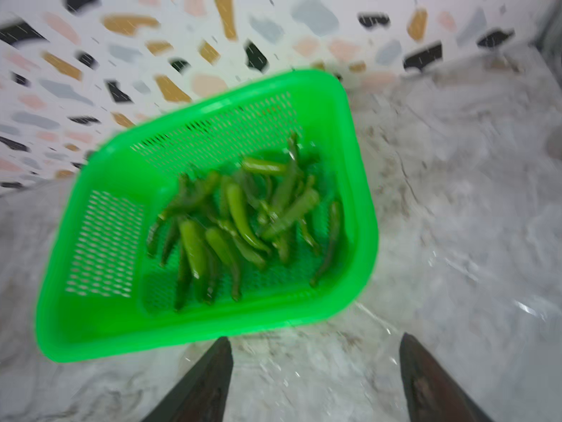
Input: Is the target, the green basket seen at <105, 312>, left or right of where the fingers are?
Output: left
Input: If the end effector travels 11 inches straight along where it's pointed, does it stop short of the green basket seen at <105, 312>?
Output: no
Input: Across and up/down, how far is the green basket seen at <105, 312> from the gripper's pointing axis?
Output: 10.4 inches left, 5.9 inches down
